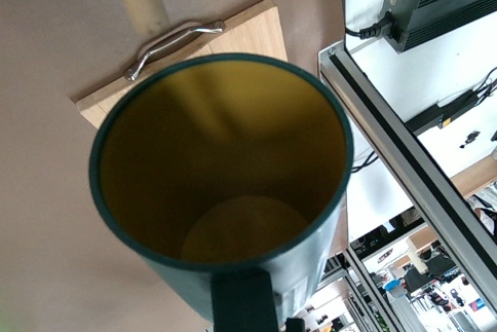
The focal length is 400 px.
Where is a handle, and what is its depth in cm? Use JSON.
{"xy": [171, 38], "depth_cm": 41.1}
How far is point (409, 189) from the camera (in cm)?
48.9
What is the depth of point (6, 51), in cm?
34.3
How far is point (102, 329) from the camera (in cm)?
105.0
